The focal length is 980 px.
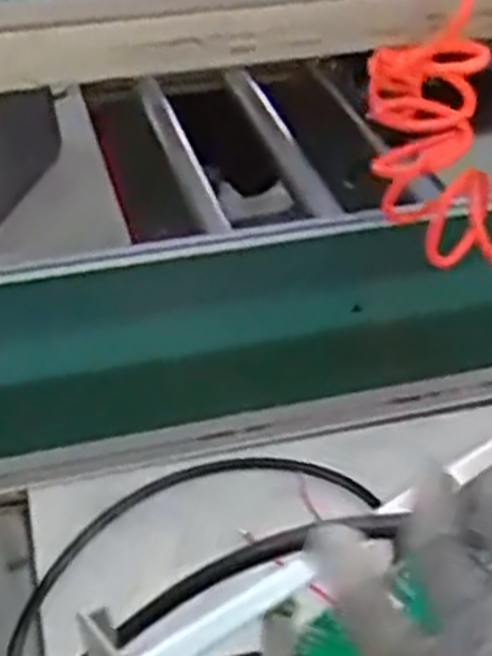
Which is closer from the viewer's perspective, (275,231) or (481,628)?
(481,628)

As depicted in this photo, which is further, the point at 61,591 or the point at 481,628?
the point at 61,591

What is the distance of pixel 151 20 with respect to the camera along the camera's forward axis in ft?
2.571

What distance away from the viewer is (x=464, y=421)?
0.942m

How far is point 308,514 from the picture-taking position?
2.763 feet

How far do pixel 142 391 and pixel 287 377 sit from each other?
16.1 cm

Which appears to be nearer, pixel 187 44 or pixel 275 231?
pixel 187 44

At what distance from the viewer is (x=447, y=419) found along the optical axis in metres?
0.948

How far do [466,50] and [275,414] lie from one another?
0.377 m

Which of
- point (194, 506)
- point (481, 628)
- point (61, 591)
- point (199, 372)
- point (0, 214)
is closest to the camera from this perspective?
point (481, 628)

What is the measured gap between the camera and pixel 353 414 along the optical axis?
0.973 metres

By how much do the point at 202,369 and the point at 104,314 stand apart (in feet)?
0.712

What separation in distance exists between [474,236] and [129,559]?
0.385 m

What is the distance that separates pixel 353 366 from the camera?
1.091m

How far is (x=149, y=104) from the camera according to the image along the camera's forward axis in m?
1.503

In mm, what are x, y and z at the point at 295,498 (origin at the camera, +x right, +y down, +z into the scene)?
(44, 151, 855)

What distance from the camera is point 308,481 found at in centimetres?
87.2

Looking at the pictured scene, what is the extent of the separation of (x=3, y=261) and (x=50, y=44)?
54.7 centimetres

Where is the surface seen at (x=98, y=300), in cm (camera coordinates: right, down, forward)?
(-18.1, -3.1, 124.5)

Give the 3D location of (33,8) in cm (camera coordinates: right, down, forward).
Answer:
(-15.6, -23.2, 78.3)

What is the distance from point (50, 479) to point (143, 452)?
92 millimetres

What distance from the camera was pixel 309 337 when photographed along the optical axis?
1.083 meters

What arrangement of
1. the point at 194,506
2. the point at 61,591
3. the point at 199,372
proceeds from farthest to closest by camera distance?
the point at 199,372, the point at 194,506, the point at 61,591
